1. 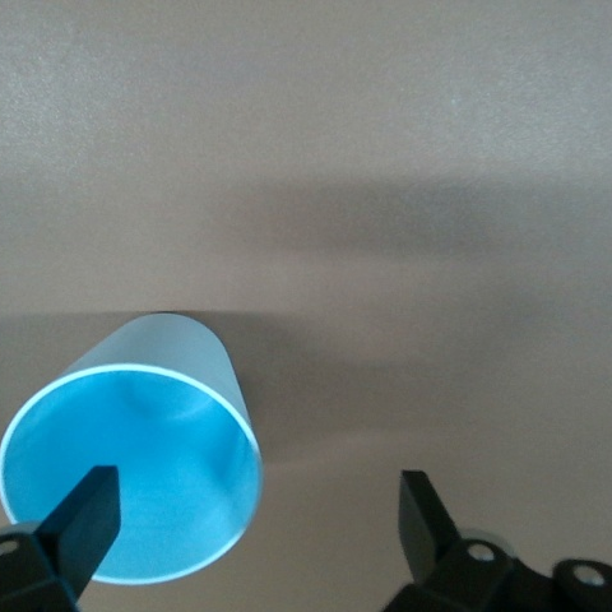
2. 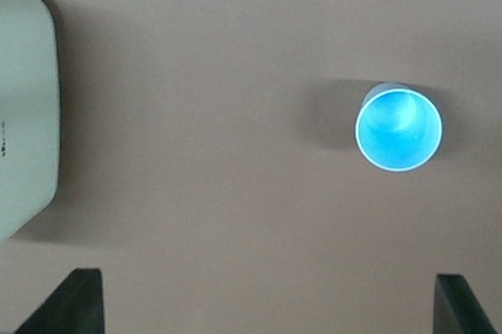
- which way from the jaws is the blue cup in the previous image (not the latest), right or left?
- left
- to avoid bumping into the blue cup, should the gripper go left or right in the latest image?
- left
